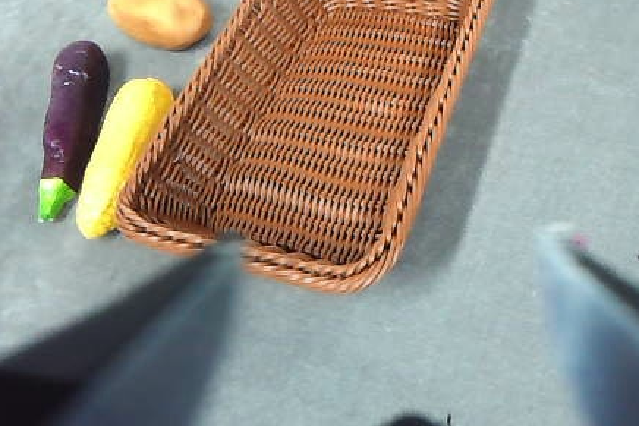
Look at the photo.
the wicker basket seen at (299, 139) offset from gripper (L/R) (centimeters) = left 7.5
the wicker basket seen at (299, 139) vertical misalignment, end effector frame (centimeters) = down 11.5
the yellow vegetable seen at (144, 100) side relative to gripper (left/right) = left
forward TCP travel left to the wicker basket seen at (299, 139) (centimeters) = 32.8
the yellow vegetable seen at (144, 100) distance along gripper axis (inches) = 13.9
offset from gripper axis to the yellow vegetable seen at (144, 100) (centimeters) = left 19.4 / down 9.4
